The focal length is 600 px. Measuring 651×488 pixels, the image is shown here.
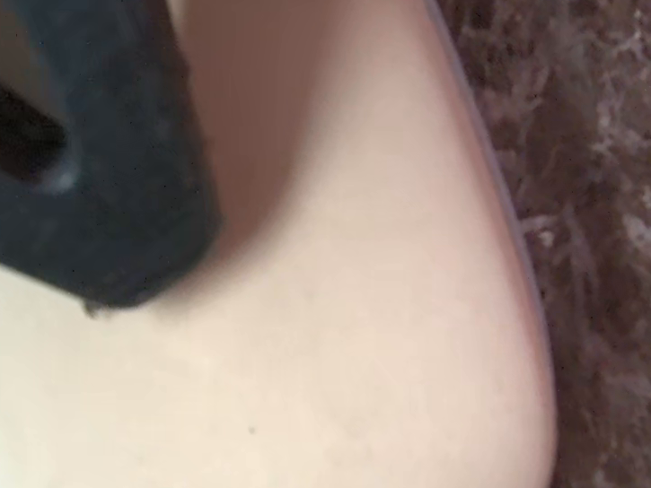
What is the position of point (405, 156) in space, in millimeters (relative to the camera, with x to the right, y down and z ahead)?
(9, -9, 69)

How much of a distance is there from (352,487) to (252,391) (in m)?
0.014

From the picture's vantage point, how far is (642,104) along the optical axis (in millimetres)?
114

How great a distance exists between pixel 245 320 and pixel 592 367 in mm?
69

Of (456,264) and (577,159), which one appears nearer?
(456,264)

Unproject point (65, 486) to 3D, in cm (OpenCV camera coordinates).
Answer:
(-2.9, 2.6, 6.5)

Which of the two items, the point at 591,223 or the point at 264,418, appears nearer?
the point at 264,418

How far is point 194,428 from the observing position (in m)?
0.065

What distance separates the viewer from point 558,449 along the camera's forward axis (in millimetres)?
102

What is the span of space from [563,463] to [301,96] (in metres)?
0.074

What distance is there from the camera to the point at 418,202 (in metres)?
0.068

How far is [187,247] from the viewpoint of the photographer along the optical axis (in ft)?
0.200

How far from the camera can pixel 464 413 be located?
0.063 meters

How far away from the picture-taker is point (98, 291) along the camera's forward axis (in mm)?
61

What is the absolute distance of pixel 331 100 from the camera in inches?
2.79

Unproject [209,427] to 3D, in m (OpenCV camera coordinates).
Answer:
(-0.013, 0.019, 0.064)

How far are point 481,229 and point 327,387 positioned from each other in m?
0.024

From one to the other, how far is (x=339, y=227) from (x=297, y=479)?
2.6 centimetres

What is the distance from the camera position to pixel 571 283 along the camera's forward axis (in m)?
0.108
